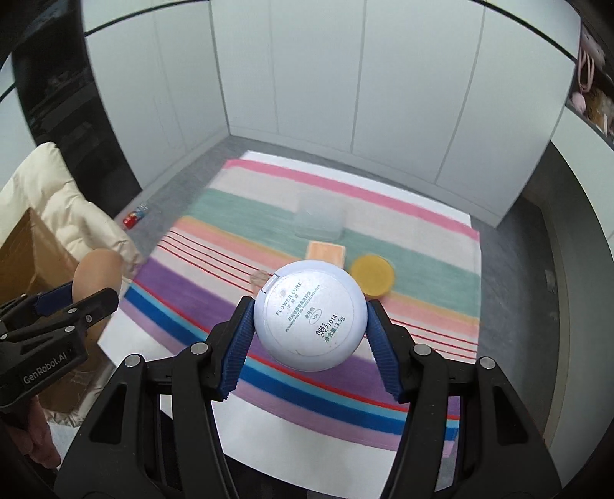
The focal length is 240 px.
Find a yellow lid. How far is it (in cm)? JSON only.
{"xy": [374, 274], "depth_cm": 27.8}
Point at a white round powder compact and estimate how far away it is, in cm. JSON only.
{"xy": [310, 311], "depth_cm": 10.6}
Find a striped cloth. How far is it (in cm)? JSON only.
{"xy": [237, 231], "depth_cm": 39.4}
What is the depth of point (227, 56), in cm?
101.0
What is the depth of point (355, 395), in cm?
24.2
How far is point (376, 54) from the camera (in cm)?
72.6
